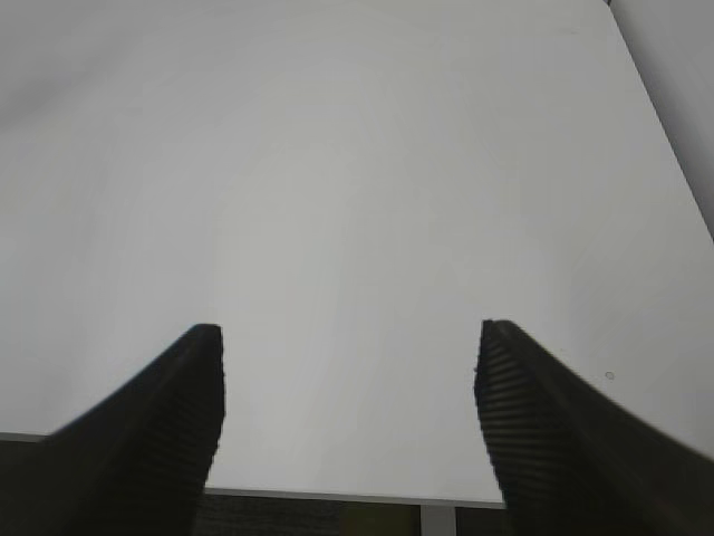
Prompt: how far is it the point at (652, 356) to the point at (663, 30)
A: 173 millimetres B: 586 millimetres C: 94 millimetres D: 318 millimetres
Response: D

Prompt: If I drew a straight line from the point at (406, 395) to the point at (7, 487), how long would it be?
A: 67 millimetres B: 280 millimetres C: 574 millimetres D: 136 millimetres
Response: B

Prompt: Camera distance of the point at (626, 424)?
A: 372 millimetres B: 79 millimetres C: 172 millimetres D: 807 millimetres
Response: B

Prompt: The point at (663, 30) is how far from the camera?
A: 807 millimetres B: 496 millimetres
Response: B

Prompt: For the point at (406, 395) and the point at (7, 487), how much farther from the camera is the first?
A: 264 millimetres B: 545 millimetres
Response: A

Prompt: I'm wondering how far the point at (243, 25) is from the point at (626, 424).
A: 1265 millimetres B: 2775 millimetres C: 576 millimetres
Response: C

Prompt: In terms of distance from the camera, by what margin does the point at (243, 25) exceed the point at (417, 168)?
A: 261 millimetres B: 127 millimetres
Response: B

